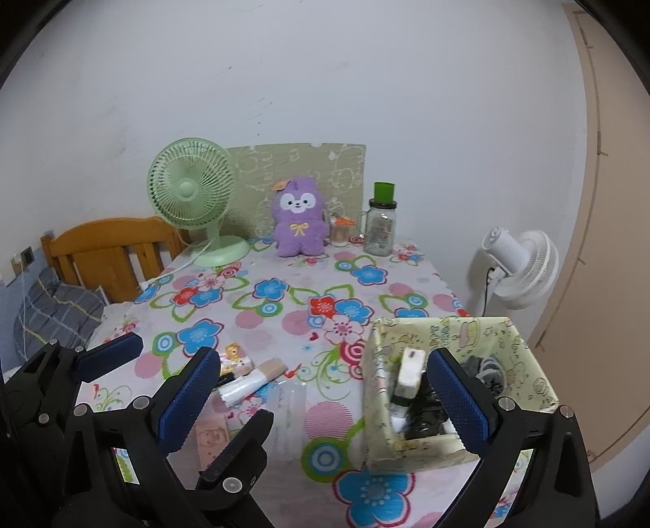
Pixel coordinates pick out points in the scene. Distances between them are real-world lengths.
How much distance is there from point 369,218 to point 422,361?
445 millimetres

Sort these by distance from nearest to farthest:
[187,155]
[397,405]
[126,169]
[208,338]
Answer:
[397,405], [208,338], [187,155], [126,169]

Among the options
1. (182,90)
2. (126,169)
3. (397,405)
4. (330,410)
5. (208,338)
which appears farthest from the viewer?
(126,169)

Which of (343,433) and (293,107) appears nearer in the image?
(343,433)

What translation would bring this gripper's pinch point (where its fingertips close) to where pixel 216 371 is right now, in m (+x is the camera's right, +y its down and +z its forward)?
(-0.049, 0.006, -0.029)

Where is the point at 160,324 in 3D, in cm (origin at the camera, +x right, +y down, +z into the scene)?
(-30.8, 8.7, 39.8)

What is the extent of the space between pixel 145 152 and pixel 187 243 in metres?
0.350

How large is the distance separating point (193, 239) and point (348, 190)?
51.9 cm

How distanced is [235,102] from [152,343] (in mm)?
640

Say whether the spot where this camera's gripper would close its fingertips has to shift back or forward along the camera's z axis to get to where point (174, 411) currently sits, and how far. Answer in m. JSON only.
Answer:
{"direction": "back", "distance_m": 0.065}

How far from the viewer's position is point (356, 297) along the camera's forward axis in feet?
1.585

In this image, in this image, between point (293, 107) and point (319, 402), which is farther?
point (293, 107)

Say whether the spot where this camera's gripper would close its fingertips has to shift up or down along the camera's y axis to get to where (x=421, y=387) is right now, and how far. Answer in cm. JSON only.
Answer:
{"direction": "down", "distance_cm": 8.7}

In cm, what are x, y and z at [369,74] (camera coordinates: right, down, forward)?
(13.0, -56.7, 51.9)

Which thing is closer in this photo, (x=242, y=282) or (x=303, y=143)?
(x=242, y=282)

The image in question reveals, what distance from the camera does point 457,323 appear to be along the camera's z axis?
0.272 m

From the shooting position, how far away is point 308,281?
537mm

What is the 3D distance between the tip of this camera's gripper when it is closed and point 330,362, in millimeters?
231

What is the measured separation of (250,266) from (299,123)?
0.413 meters

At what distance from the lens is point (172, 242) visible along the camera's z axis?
703 millimetres

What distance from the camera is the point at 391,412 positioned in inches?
10.01

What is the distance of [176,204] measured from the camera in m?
0.466

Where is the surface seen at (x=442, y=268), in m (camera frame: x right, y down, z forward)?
(0.433, -0.035, 0.836)

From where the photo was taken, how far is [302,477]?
20.0cm

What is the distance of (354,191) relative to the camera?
2.299 feet

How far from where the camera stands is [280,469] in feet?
0.679

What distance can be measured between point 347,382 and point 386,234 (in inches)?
16.25
